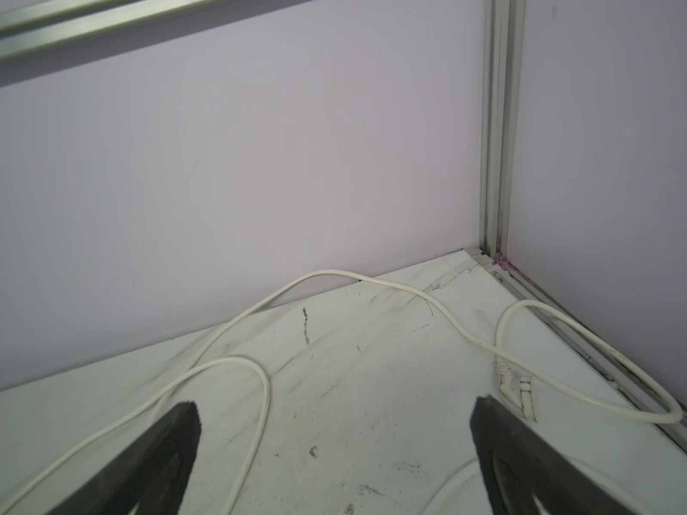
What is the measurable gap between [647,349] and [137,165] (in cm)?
61.7

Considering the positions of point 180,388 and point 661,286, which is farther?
point 180,388

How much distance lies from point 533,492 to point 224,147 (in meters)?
0.423

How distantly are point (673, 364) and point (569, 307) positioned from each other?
110 mm

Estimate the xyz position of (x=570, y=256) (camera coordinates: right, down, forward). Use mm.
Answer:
(279, -2, 370)

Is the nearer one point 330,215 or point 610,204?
point 610,204

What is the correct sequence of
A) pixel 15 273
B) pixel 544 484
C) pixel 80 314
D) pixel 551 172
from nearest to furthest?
1. pixel 544 484
2. pixel 551 172
3. pixel 15 273
4. pixel 80 314

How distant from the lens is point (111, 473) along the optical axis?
6.4 cm

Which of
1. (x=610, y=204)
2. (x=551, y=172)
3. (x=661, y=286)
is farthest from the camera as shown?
(x=551, y=172)

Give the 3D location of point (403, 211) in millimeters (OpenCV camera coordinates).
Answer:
(97, -70, 476)

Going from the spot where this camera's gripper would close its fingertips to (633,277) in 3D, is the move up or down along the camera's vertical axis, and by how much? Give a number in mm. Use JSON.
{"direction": "up", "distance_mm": 29}

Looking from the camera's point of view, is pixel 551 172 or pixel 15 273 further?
pixel 15 273

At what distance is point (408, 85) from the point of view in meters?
0.390

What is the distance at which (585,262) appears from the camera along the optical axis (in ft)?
1.155

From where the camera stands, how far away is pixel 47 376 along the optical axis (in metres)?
0.480

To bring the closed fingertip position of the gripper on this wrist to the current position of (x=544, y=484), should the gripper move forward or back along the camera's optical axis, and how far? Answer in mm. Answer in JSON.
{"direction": "back", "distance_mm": 29}

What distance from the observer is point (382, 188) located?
0.452m

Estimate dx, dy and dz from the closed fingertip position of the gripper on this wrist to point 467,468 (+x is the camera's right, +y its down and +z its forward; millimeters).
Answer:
(107, 115, 154)

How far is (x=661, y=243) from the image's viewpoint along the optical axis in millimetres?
273

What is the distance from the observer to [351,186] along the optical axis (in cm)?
44.3

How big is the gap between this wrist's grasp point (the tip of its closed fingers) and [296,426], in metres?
0.247

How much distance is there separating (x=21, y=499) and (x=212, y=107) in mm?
458

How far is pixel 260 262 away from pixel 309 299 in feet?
0.322

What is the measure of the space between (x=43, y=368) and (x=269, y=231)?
44.6 centimetres

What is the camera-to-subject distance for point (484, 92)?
0.400m

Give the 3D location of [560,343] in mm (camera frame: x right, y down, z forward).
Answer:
(231, 86, 322)

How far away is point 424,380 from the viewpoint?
0.322m
